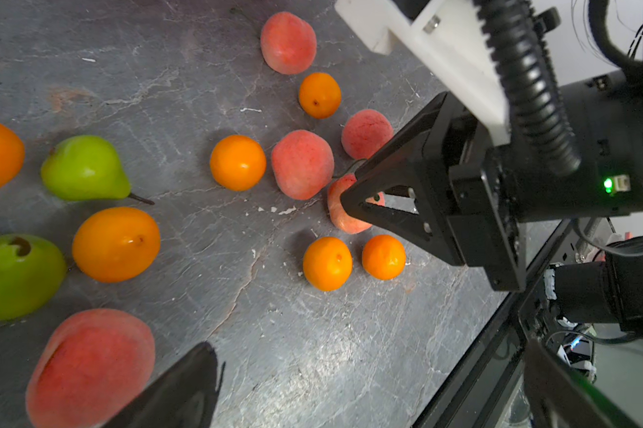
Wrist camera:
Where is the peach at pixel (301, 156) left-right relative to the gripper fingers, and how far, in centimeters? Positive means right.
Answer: -4.4
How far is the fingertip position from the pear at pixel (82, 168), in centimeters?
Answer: 15.0
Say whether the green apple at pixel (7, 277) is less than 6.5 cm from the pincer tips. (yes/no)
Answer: no
